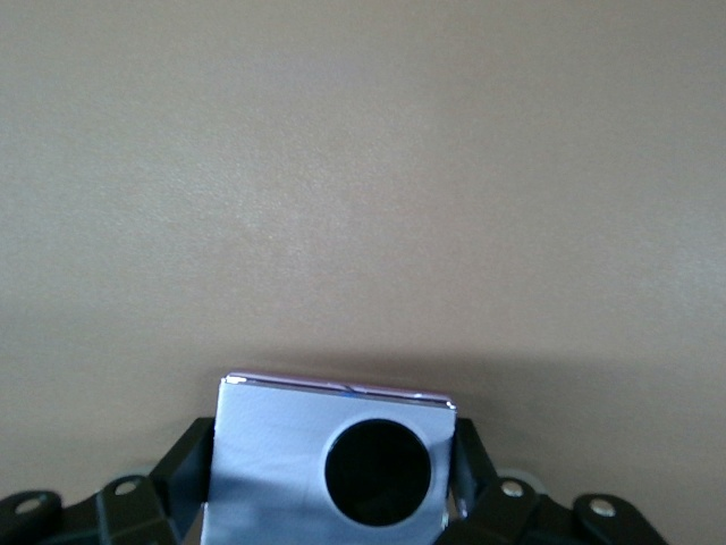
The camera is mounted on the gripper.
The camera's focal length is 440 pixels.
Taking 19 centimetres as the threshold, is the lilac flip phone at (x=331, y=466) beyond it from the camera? No.
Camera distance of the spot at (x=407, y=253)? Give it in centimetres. 15.7 centimetres.
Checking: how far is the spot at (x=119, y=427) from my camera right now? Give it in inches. 5.9 inches.
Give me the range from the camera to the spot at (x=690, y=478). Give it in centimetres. 15.5 centimetres.
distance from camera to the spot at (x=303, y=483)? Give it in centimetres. 13.1 centimetres.
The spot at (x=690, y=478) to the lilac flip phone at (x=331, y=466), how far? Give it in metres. 0.129 metres.
